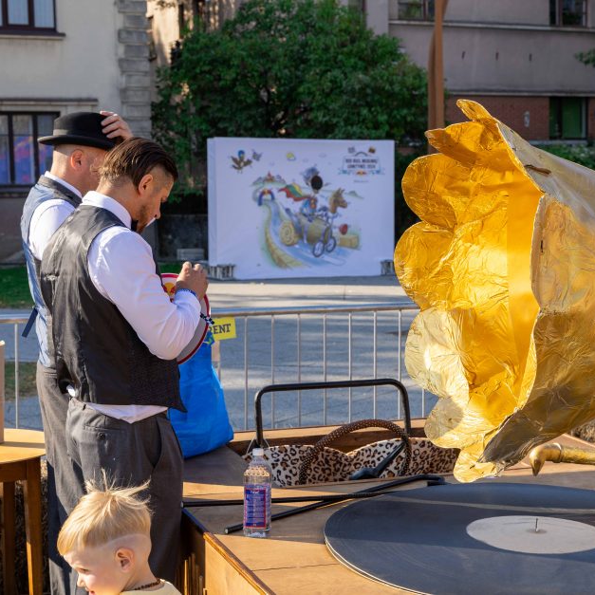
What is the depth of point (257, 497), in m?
3.38
